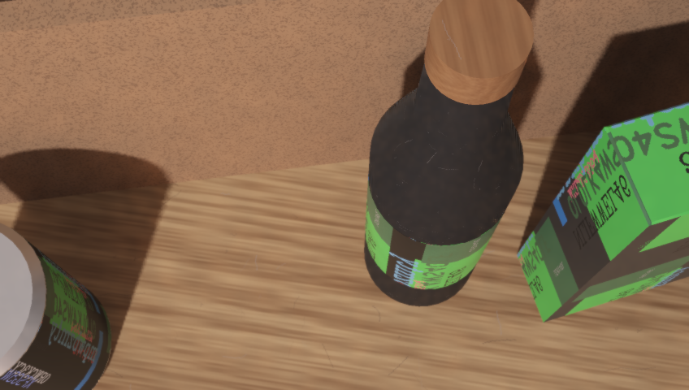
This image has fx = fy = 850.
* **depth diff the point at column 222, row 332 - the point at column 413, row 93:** 5.7 inches
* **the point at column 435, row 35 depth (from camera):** 9.6 inches
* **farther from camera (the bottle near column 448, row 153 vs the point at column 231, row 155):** the point at column 231, row 155
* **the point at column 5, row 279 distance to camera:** 13.6 inches
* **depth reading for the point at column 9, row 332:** 13.3 inches
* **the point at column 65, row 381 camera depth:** 15.6 inches
